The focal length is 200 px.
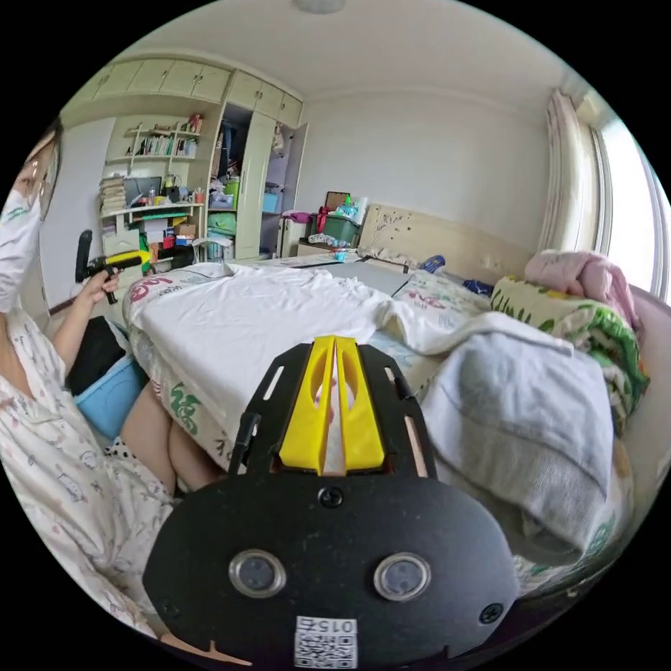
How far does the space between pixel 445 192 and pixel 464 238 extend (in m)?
0.68

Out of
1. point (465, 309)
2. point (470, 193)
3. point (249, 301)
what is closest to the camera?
point (249, 301)

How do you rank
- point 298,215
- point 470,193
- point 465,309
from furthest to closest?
1. point 298,215
2. point 470,193
3. point 465,309

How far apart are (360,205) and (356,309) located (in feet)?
8.84

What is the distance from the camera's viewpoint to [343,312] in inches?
24.23

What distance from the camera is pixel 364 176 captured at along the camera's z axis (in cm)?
252.1

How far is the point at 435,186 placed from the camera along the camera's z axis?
213.2cm

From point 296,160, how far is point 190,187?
1878 mm

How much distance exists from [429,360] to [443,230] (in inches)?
100.93

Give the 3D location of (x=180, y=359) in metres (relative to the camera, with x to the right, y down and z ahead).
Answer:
(-0.315, 0.047, 0.340)

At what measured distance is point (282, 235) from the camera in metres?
2.99

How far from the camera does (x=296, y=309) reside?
588 mm

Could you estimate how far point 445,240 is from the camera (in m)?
2.29

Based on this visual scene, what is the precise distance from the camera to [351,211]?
2581 mm

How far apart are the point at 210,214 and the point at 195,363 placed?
10.686 feet

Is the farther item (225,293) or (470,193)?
(470,193)

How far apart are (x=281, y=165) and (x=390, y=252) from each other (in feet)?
9.07

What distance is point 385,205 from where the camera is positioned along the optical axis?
8.311 ft

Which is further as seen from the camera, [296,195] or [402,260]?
[296,195]

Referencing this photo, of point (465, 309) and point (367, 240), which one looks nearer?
point (465, 309)

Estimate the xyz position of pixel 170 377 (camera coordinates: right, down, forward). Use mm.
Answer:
(-386, 94, 378)

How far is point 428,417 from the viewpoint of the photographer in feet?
0.77

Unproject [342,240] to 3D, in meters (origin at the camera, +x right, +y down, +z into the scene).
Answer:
(0.101, -1.329, 2.675)
